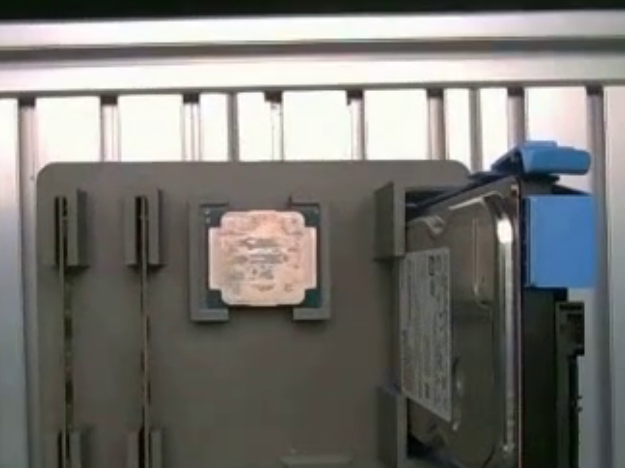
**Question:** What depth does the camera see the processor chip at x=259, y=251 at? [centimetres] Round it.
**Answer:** Approx. 35 centimetres.

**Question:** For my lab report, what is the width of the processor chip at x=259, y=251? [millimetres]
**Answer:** Approx. 48 millimetres.

